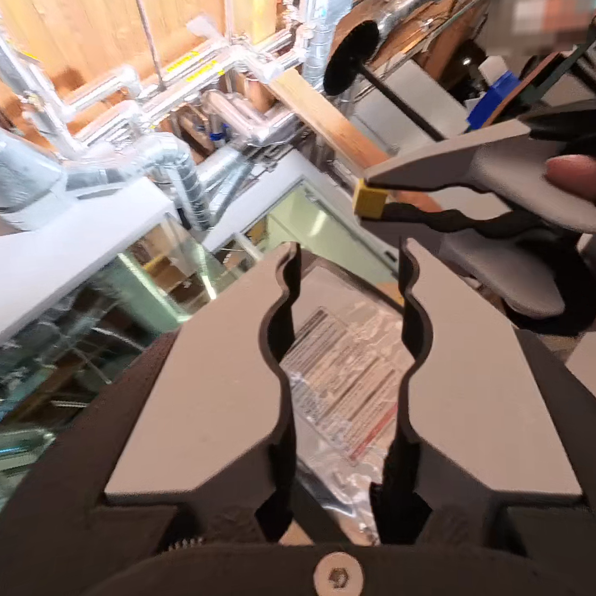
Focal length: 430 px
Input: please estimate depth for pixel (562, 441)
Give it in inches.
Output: 2.6 inches
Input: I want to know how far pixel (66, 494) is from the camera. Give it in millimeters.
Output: 69 millimeters
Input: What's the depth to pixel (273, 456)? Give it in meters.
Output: 0.073 meters
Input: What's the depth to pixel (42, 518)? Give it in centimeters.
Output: 6.7 centimeters
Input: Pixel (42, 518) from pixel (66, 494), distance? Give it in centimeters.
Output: 0.4 centimeters
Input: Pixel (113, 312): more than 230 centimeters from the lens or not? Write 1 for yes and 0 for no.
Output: 1
